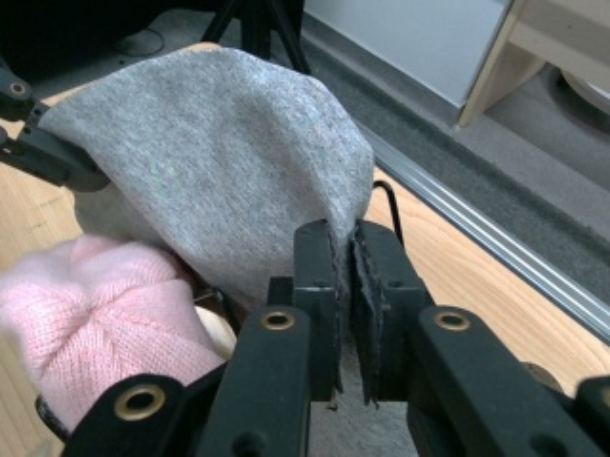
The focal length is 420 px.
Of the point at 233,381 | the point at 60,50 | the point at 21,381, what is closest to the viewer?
the point at 233,381

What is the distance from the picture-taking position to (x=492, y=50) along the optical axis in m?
1.209

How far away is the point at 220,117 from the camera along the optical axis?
13.7 cm

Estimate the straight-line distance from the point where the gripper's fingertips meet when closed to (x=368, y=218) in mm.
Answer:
298

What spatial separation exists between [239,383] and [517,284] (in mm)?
378

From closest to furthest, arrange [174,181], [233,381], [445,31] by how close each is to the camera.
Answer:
[233,381], [174,181], [445,31]

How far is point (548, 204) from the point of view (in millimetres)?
1237

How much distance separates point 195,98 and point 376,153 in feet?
3.995

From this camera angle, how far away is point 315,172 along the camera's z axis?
0.110m

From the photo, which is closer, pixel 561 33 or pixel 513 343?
pixel 513 343

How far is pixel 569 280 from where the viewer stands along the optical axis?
3.549ft

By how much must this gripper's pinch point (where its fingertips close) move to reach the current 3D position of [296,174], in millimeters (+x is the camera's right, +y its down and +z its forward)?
(-12, -22, 5)

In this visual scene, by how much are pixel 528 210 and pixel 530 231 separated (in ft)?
0.264

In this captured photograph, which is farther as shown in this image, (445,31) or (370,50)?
(370,50)

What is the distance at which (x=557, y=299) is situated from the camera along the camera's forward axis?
1046 mm

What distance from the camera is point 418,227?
404 millimetres

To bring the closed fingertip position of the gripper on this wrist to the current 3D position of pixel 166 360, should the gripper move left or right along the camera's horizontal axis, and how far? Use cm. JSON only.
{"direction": "left", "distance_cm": 4.9}

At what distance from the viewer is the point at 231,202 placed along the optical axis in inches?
5.56

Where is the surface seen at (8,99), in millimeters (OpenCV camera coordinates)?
(-120, -52, 166)

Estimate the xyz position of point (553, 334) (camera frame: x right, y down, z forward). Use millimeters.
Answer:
(211, 90, 348)

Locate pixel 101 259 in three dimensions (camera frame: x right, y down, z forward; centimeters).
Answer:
(-7.6, 1.2, 15.4)

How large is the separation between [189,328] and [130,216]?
7.2cm

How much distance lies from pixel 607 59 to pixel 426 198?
1.821 feet

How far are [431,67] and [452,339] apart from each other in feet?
4.842

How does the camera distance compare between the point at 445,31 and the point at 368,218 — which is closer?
the point at 368,218

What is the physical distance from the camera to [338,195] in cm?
11.0

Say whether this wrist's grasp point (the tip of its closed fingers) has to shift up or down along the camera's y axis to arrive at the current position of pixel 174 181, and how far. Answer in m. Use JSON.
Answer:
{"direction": "up", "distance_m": 0.024}
